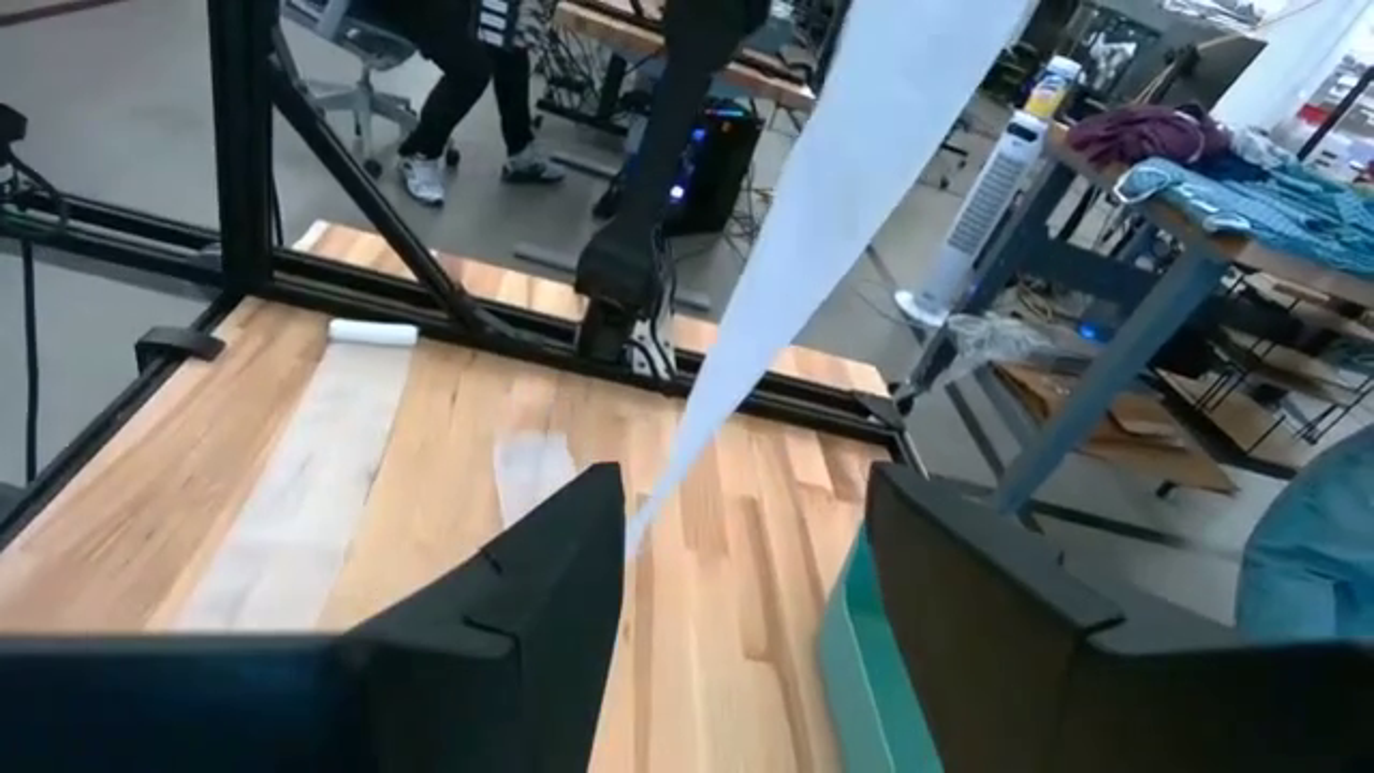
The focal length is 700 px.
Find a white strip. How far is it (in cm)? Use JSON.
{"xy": [265, 587], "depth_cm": 46.1}
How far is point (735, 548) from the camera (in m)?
0.628
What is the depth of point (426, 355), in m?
0.699
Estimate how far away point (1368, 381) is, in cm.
201.1
